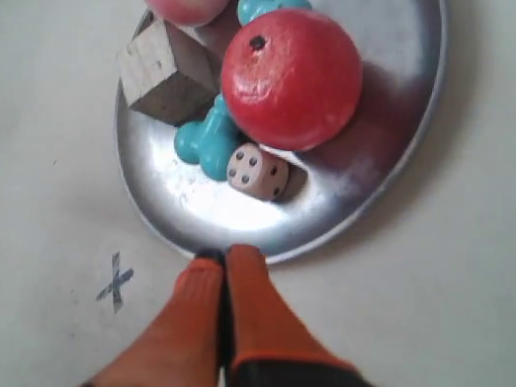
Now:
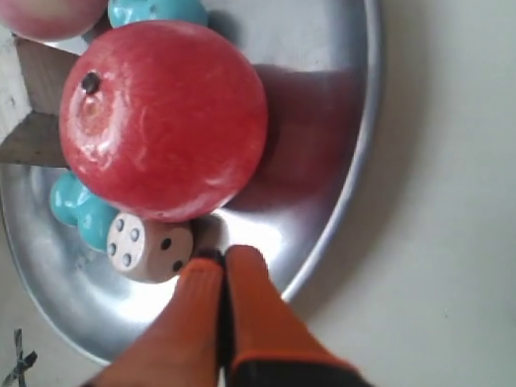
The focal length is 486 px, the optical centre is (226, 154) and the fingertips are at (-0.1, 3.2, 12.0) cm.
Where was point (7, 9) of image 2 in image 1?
out of view
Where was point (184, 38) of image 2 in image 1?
[322, 20]
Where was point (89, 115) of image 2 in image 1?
[253, 63]
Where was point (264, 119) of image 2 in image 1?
[358, 91]
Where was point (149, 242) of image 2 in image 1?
[265, 166]
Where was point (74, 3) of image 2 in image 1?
out of view
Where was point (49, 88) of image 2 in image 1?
[185, 58]
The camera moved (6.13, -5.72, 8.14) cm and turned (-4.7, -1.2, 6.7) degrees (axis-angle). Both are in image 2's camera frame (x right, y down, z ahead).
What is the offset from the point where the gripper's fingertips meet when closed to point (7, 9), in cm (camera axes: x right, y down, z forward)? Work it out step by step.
In image 1: out of view, so can't triangulate
Depth ≈ 25.4 cm
Right of the camera ≈ -11.3 cm
Down from the camera ≈ -7.5 cm
Offset = (right, down, depth) - fingertips = (-11.3, -7.5, 25.4) - (-0.1, 3.2, 12.0) = (-11.2, -10.7, 13.4) cm
Would the fingertips close on that exact spot? no
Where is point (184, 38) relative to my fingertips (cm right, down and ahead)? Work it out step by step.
In image 1: (322, 20)
Lens distortion: small
With the camera's turn undone = (322, 20) rotated by (4.7, 1.2, -6.7) degrees = (316, -36)
Parallax in x = 316 - 184 = 132 px
Pixels from centre = 316 - 226 = 90 px
Depth = (focal length × move right - pixels from centre × move ahead) / parallax = (486 × 6.13 - 90 × 8.14) / 132 = (2979.18 - 732.6) / 132 = 2246.58 / 132 = 17.0 cm
Right of the camera = (x - centre x) × depth / focal length = (184 - 226) × 17.0 / 486 = -1.5 cm
Down from the camera = (y - centre y) × depth / focal length = (38 - 154) × 17.0 / 486 = -4.1 cm
Offset = (right, down, depth) - fingertips = (-1.5, -4.1, 17.0) - (-0.1, 3.2, 12.0) = (-1.4, -7.3, 5.0) cm
Would the fingertips close on that exact spot? no
